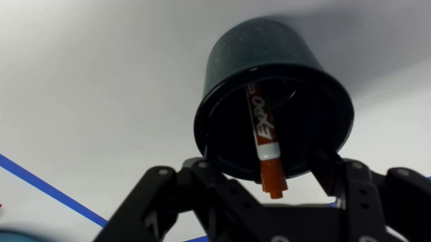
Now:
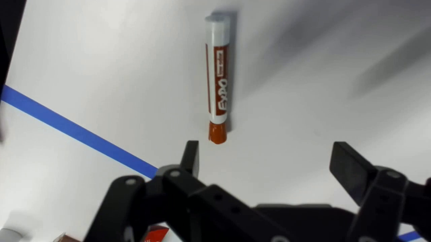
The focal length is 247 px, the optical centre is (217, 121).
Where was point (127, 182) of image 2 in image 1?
on the gripper
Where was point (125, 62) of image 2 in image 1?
out of view
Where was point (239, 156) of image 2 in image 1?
[71, 151]
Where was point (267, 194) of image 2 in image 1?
[100, 187]
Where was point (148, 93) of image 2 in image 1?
out of view
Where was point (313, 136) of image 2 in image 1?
[134, 148]
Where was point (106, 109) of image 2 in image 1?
out of view
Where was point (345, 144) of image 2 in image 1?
on the gripper
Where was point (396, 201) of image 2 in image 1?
on the gripper
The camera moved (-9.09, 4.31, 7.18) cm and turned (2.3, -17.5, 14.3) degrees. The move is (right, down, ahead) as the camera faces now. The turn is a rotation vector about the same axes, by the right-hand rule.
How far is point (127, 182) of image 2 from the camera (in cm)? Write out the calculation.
Match in image 1: it moves with the camera, so can't triangulate
Depth ≈ 10.5 cm
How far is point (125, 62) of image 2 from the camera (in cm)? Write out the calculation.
Match in image 1: out of view, so can't triangulate
Depth ≈ 21.5 cm
